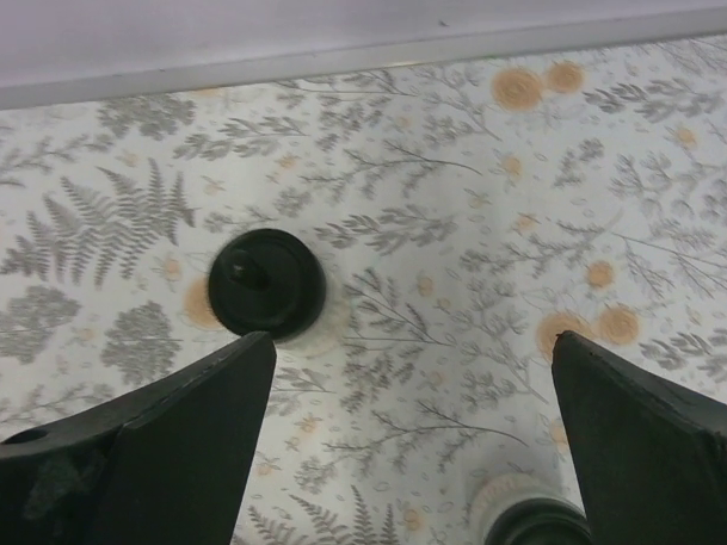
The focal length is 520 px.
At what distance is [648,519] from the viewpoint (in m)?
0.082

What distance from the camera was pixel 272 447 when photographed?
36.9cm

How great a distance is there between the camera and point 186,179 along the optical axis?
426 mm

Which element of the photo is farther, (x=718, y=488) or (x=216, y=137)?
(x=216, y=137)

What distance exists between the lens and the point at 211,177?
1.390 feet

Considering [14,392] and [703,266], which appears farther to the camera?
[14,392]

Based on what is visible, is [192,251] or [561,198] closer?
[561,198]

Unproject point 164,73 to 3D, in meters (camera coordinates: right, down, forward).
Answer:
(-0.166, -0.167, 0.451)

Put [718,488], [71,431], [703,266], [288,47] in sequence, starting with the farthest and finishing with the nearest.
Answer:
1. [288,47]
2. [703,266]
3. [71,431]
4. [718,488]

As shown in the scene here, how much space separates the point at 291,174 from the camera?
1.362 feet

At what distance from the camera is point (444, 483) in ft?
1.142

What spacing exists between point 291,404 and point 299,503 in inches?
2.64

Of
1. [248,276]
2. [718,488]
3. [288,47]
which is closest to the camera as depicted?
[718,488]

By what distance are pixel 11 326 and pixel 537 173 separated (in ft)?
1.374

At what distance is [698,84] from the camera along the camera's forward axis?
15.29 inches

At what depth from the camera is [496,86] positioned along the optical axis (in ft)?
1.346

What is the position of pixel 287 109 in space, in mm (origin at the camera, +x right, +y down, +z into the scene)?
(-61, -133, 429)

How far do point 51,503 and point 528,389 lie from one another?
333 mm

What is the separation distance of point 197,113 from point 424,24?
0.654 feet

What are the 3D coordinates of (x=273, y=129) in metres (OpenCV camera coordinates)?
(-0.071, -0.116, 0.426)

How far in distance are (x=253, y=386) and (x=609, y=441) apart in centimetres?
8.6

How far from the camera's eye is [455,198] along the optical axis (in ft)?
1.290

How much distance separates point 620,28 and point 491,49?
10.9 centimetres
